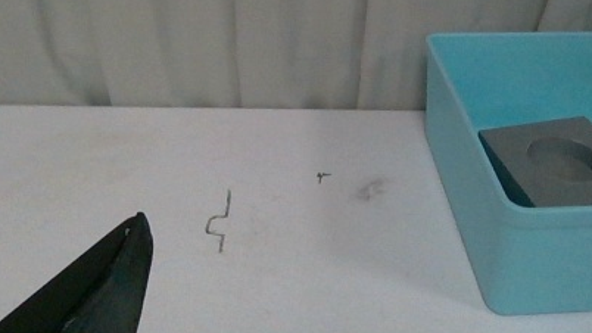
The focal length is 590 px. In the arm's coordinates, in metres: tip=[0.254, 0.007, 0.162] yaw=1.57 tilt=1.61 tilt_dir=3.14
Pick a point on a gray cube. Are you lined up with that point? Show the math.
Gray cube: at (558, 162)
Where the gripper would land if lowered vertically: below the image
Offset right in the image ≈ 0.169 m
Offset up in the image ≈ 0.273 m
Image right, in the arm's axes = (cos(yaw), sin(yaw)) = (cos(1.57), sin(1.57)) = (0.001, 1.000)
Image up, in the arm's axes = (-sin(yaw), cos(yaw)) = (-1.000, 0.001)
Move = offset right * image right + offset up * image up = 0.169 * (0.001, 1.000) + 0.273 * (-1.000, 0.001) = (-0.273, 0.169) m
New position = tip + move = (0.254, 0.007) + (-0.273, 0.169) = (-0.019, 0.176) m
Length of the move = sqrt((-0.273)^2 + 0.169^2) = 0.321 m
Lined up (within 0.02 m)? 0.321 >= 0.02, so no
